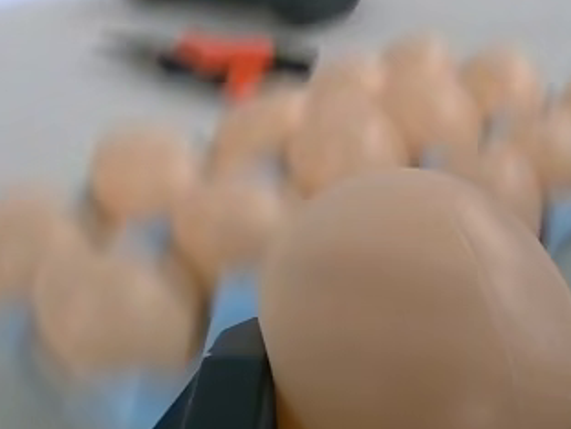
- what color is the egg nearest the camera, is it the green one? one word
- Tan
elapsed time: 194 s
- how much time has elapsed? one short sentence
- 194 s have elapsed.
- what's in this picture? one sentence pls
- A smooth tan egg fills the close foreground beside a dark gripper part, with more blurry eggs on something blue and a red and black object on a pale surface behind.
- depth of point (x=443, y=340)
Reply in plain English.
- Around 6.9 cm.
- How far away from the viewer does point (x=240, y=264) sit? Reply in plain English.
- Roughly 19.8 cm.
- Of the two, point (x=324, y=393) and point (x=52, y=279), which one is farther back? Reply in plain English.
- Point (x=52, y=279) is the more distant one.
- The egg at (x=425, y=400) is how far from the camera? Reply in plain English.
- Estimated at 6.9 cm.
